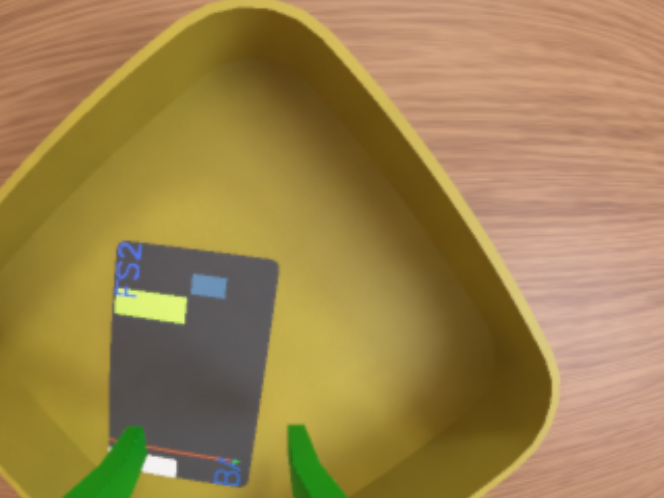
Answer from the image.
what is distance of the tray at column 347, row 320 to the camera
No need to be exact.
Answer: 144 mm
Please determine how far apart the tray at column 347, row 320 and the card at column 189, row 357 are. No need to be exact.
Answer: 54 mm
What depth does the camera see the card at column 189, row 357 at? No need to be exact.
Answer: 136 mm
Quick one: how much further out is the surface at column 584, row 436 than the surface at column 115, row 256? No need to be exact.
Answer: 37 mm
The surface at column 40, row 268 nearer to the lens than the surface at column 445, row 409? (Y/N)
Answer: Y
